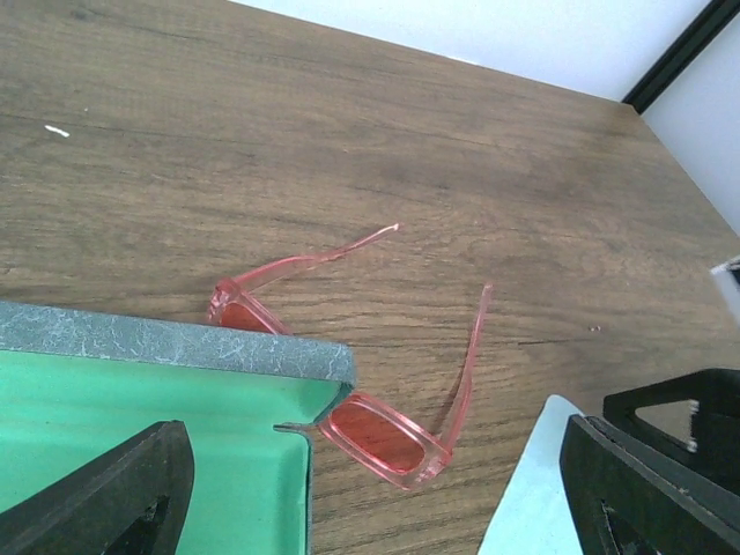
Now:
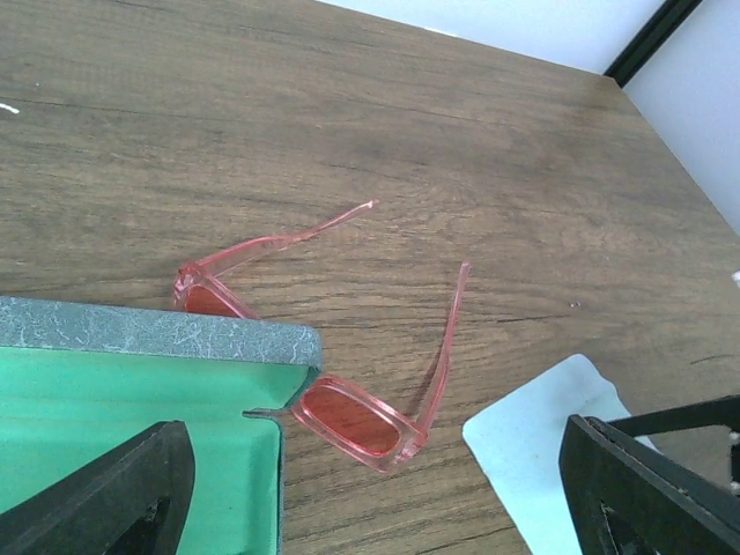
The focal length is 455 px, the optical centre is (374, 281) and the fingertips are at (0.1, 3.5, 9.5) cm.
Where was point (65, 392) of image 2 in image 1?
[110, 401]
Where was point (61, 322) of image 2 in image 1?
[118, 334]
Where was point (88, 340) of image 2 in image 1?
[141, 352]
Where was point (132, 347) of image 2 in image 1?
[181, 359]
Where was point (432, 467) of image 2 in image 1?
[454, 486]
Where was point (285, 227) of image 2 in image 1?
[313, 247]
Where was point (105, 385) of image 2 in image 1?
[149, 395]
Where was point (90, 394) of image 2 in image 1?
[133, 404]
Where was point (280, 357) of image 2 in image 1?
[317, 373]
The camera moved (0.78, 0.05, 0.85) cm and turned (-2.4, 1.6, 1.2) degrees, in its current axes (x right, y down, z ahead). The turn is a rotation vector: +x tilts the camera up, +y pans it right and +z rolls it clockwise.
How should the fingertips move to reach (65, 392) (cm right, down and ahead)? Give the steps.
Same point in image 1: (110, 401)
Lens distortion: small
With the camera's turn undone = (110, 401) rotated by (2.4, -1.6, -1.2) degrees = (98, 388)
Disparity in x = 98 - 65 = 33 px
Pixels from centre = 98 - 374 = -276 px
Depth = (focal length * move right - pixels from centre * move ahead) / disparity = (455 * 0.78 - (-276) * 0.85) / 33 = (354.9 - (-234.6)) / 33 = 589.5 / 33 = 17.9 cm
Right of the camera ~ -12.4 cm
Down from the camera ~ 4.4 cm
Offset = (right, down, depth) - fingertips = (-12.4, 4.4, 17.9) - (0.1, 3.5, 9.5) = (-12.5, 0.9, 8.4) cm
Would the fingertips close on that exact spot? no
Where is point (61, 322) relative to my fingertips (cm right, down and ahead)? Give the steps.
Same point in image 1: (118, 334)
Lens distortion: small
With the camera's turn undone = (118, 334) rotated by (2.4, -1.6, -1.2) degrees = (103, 321)
Disparity in x = 103 - 61 = 42 px
Pixels from centre = 103 - 374 = -271 px
Depth = (focal length * move right - pixels from centre * move ahead) / disparity = (455 * 0.78 - (-271) * 0.85) / 42 = (354.9 - (-230.35)) / 42 = 585.25 / 42 = 13.9 cm
Right of the camera = (x - centre x) * depth / focal length = (61 - 374) * 13.9 / 455 = -9.6 cm
Down from the camera = (y - centre y) * depth / focal length = (322 - 281) * 13.9 / 455 = 1.3 cm
Offset = (right, down, depth) - fingertips = (-9.6, 1.3, 13.9) - (0.1, 3.5, 9.5) = (-9.7, -2.2, 4.4) cm
Would the fingertips close on that exact spot? no
